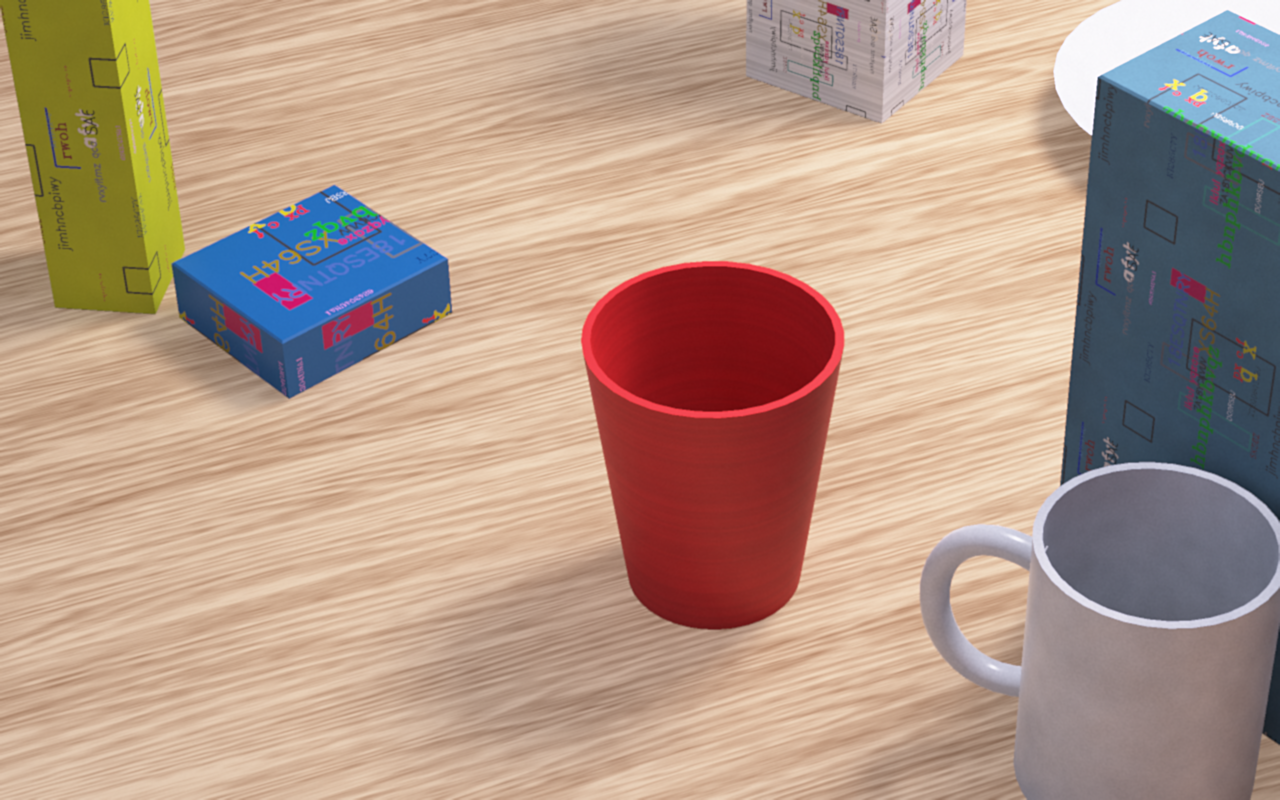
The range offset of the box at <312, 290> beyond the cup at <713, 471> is 17 cm.
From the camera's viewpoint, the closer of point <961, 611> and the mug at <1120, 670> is the mug at <1120, 670>.
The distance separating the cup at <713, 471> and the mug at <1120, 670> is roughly 15 cm.
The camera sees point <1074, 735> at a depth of 87 cm.
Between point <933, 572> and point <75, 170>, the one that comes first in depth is point <933, 572>.
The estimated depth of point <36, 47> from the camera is 105 cm.
